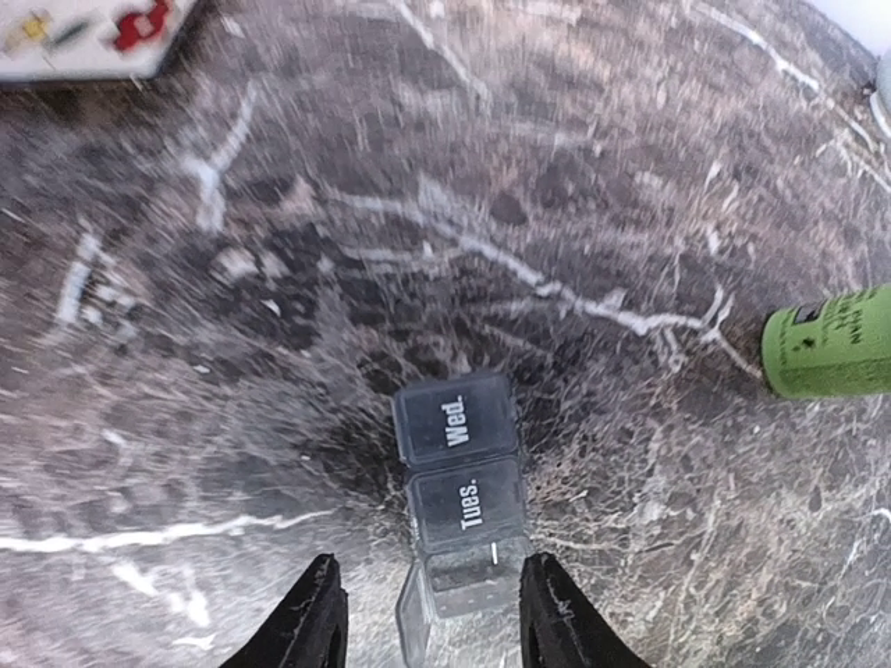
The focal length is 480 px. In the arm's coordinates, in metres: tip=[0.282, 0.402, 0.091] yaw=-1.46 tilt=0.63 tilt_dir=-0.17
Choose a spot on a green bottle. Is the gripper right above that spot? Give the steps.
Green bottle: pixel (827, 348)
Going straight down, the gripper lands at: (394, 507)
Offset right in the image ≈ 0.189 m
Offset up in the image ≈ 0.056 m
Image right, in the arm's axes = (cos(yaw), sin(yaw)) = (cos(-1.46), sin(-1.46)) = (0.111, -0.994)
Image up, in the arm's axes = (-sin(yaw), cos(yaw)) = (0.994, 0.111)
Move = offset right × image right + offset up × image up = 0.189 × (0.111, -0.994) + 0.056 × (0.994, 0.111) = (0.077, -0.182) m
Goal = tip + move = (0.282, 0.402) + (0.077, -0.182) = (0.359, 0.220) m
Length of the move = √(0.077² + (-0.182)²) = 0.198 m
Lined up (within 0.02 m)? 0.198 ≥ 0.02, so no
